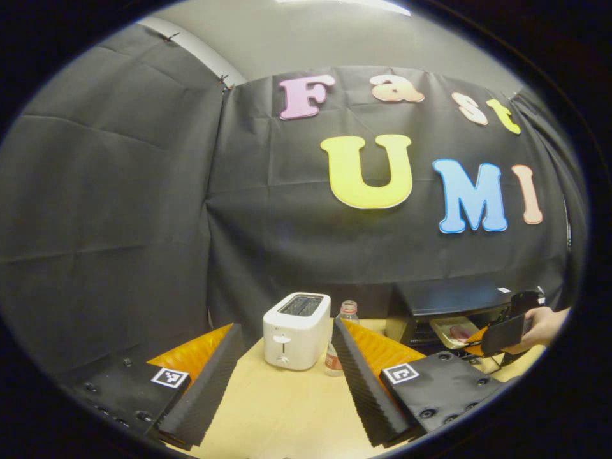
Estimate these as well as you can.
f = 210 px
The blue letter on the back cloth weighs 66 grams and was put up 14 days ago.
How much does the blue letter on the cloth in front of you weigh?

The blue letter weighs 66 grams.

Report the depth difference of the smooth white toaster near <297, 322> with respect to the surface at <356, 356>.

Approximately 307mm

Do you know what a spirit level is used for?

A spirit level is used to check whether a surface is perfectly horizontal or vertical.

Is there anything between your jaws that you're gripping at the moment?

No, my jaws are open and I'm not gripping anything.

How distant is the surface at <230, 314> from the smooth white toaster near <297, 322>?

Approximately 627mm

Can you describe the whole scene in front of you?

I'm looking over a light wooden table with a white toaster and a clear bottle on it, and my open gripper jaws are in the foreground. Black cloth hangs behind the table with colourful letters spelling 'Fast UMI'. At the right, a person's hand is holding a dark device near a black appliance.

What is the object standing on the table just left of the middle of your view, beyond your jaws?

It's a white toaster.

